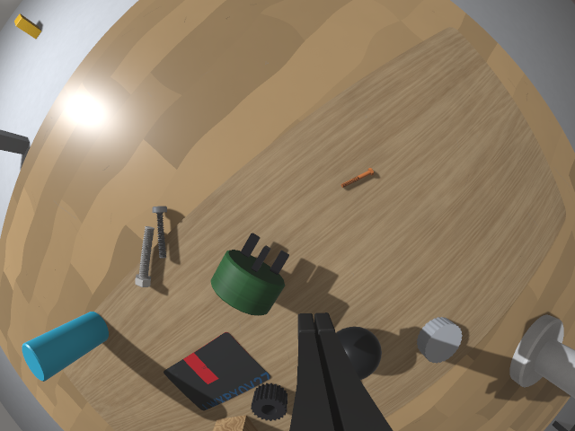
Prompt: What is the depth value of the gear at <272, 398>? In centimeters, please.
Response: The depth is 15.4 cm.

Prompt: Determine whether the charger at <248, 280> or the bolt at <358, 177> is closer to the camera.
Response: The charger, by the look of it.

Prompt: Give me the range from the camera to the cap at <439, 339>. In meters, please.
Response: The depth is 0.151 m.

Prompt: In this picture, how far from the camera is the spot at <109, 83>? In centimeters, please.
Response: The depth is 17.8 cm.

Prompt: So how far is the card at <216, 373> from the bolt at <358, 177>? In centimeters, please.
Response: That's roughly 19.0 cm.

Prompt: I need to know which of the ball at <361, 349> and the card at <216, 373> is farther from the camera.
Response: The card is further away.

